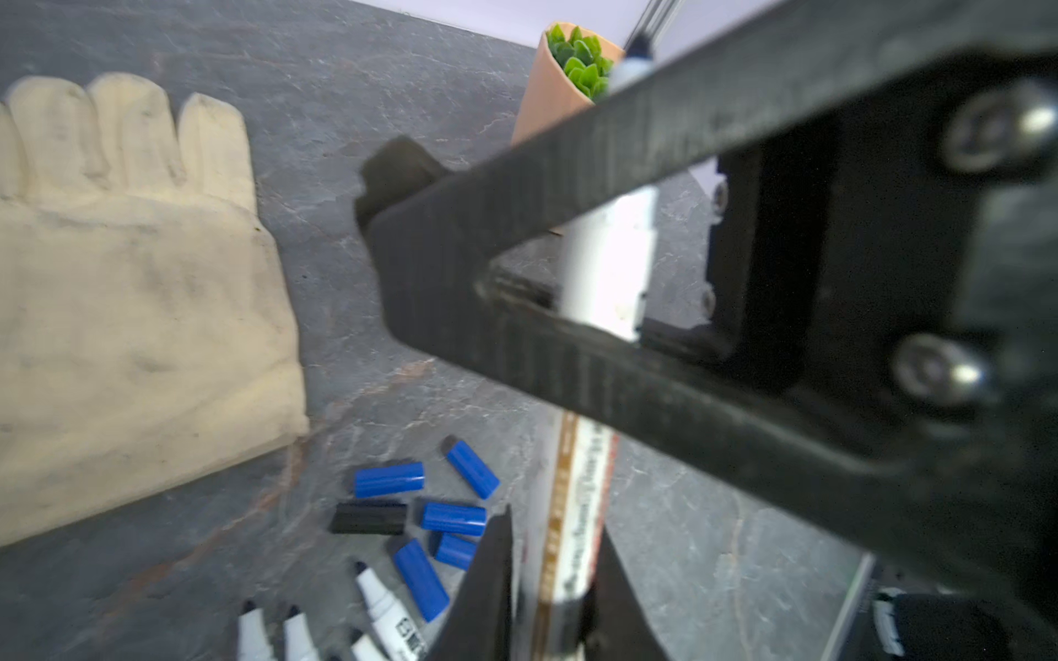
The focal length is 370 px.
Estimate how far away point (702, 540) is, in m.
0.28
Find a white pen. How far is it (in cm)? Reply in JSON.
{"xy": [255, 637], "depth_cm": 15.0}
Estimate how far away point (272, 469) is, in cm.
18.6
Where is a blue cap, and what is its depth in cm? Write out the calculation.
Position in the image: (464, 458)
Edges: (453, 446), (492, 492)
Apparent size = sqrt((492 - 453)^2 + (492 - 446)^2) = 60 px
Physical size: about 3.4 cm
Distance = focal length * physical size / apparent size = 370 * 3.4 / 60 = 21.0 cm
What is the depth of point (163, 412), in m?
0.17
